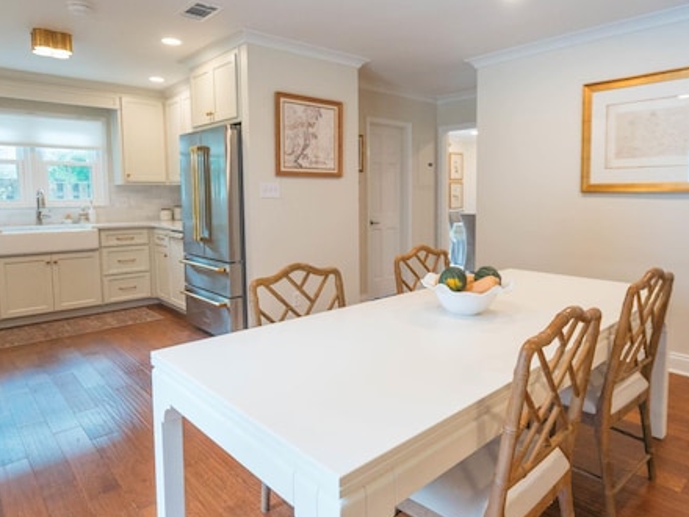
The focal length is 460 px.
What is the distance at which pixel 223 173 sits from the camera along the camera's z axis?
3403mm

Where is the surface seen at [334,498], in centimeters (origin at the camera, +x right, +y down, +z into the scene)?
(-1, 39, 78)

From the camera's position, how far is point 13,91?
14.2 feet

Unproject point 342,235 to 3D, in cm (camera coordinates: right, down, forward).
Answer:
(0, -20, 391)

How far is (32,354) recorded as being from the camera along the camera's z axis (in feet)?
12.1

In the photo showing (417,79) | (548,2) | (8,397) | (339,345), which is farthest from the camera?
(417,79)

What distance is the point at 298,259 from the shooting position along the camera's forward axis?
370 cm

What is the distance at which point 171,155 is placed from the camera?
5100 mm

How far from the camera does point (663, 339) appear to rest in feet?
6.68

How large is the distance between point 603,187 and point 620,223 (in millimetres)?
275

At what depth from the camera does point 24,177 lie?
4.78m

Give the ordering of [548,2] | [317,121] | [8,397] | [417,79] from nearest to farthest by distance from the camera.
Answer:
[548,2]
[8,397]
[317,121]
[417,79]

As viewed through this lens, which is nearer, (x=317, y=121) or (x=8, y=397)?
(x=8, y=397)

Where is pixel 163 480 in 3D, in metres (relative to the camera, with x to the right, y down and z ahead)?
(-0.50, 0.62, 1.38)

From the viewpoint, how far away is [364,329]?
5.01ft

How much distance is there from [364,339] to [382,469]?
2.05ft

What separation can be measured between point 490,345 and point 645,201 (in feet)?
7.44

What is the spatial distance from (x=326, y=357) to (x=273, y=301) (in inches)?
89.9

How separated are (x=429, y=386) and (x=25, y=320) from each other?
15.1 feet

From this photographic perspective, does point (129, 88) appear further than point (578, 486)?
Yes

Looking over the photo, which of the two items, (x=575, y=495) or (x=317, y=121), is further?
(x=317, y=121)

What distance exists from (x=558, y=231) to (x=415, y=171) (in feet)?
7.27

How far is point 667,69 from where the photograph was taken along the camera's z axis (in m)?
2.63
